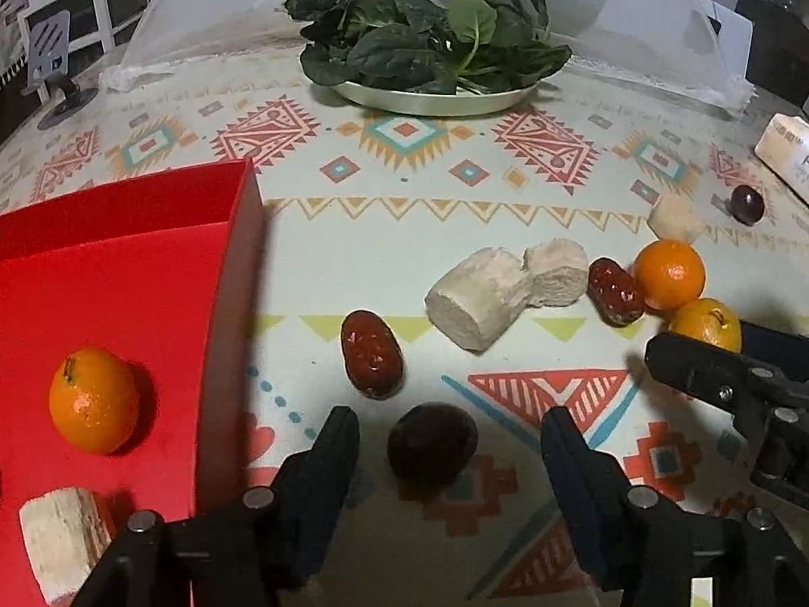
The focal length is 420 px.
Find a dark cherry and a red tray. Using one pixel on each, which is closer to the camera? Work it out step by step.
Dark cherry: pixel (433, 442), depth ~ 11.1 cm
Red tray: pixel (142, 267), depth ~ 15.5 cm
Comparison: 11.1 < 15.5
Closer: dark cherry
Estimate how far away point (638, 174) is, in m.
0.250
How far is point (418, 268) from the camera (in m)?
0.177
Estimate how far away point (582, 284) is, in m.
0.160
